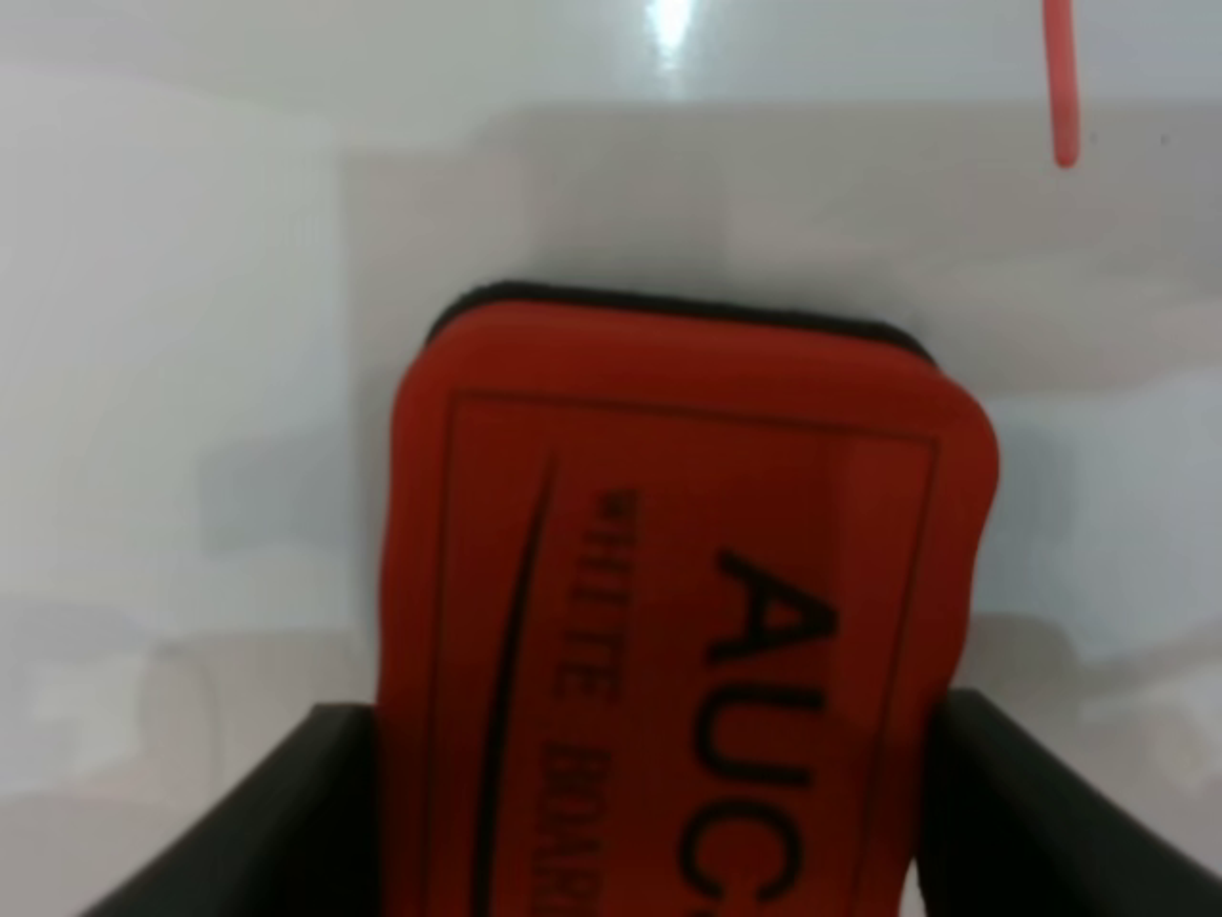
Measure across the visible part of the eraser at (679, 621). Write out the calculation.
Actual size ≈ 5.5 cm
Endpoints: (381, 599), (961, 642)
Size in the image = √((961 - 381)² + (642 - 599)²) = 582 px
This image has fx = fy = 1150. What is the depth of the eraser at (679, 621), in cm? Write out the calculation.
Depth = focal length × actual size / size in the image = 1150 × 5.5 / 582 = 10.9 cm
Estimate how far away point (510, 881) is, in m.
0.114
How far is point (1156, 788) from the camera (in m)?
0.143
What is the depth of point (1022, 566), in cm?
13.4
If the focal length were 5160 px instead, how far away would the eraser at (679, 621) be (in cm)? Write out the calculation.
Depth = focal length × actual size / size in the image = 5160 × 5.5 / 582 = 48.8 cm
